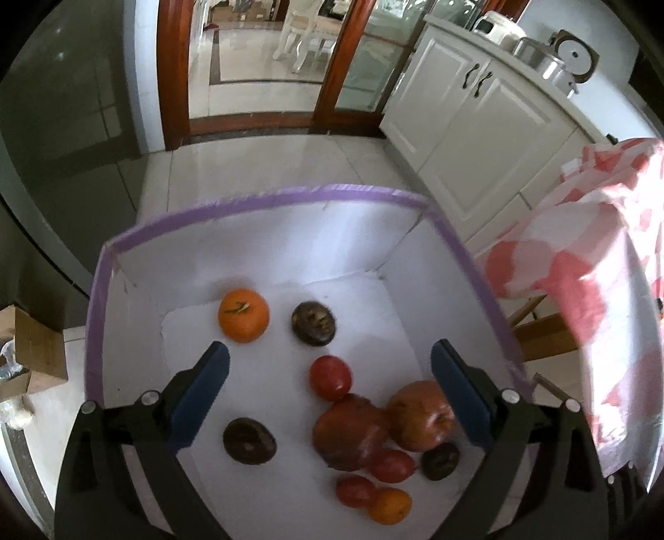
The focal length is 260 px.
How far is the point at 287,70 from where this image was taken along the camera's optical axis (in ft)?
5.12

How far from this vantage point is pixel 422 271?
0.729 ft

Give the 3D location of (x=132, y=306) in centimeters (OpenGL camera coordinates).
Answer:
(-13.7, -2.3, -13.7)

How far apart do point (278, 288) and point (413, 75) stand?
117.8 cm

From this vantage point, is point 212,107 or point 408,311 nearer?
point 408,311

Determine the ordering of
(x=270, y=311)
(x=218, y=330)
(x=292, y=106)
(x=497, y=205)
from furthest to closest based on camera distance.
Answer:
(x=292, y=106) > (x=497, y=205) > (x=270, y=311) > (x=218, y=330)

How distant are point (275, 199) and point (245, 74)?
1979mm

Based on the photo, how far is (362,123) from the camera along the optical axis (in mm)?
1237

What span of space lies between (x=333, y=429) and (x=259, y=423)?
0.187 feet

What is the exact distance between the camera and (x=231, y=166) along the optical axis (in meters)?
0.92

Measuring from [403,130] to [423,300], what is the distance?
1109mm

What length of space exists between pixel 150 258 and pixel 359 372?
0.20 metres

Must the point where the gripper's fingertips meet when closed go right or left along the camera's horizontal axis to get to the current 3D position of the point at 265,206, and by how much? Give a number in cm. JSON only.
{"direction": "left", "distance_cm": 4.1}

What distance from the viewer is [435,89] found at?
791 millimetres

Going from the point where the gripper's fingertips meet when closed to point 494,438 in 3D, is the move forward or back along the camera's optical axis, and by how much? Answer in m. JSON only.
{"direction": "back", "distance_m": 0.077}

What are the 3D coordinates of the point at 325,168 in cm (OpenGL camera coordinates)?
(-2.2, 46.2, -105.9)

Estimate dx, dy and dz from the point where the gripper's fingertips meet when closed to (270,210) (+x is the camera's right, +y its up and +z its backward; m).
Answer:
(-0.039, 0.076, -0.029)

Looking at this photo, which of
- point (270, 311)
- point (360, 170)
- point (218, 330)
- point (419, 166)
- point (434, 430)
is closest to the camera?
point (434, 430)

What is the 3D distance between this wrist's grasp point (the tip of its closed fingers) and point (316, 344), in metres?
0.09

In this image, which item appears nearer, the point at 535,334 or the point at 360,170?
the point at 535,334

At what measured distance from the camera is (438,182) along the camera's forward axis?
0.95 metres

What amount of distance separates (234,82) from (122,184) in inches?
49.58

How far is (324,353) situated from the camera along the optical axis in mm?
226

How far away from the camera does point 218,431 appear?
16.7 centimetres

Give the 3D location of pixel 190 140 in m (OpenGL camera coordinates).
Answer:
(-0.649, 0.616, -0.939)

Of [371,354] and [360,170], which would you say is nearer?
[371,354]

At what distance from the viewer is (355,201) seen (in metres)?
0.18
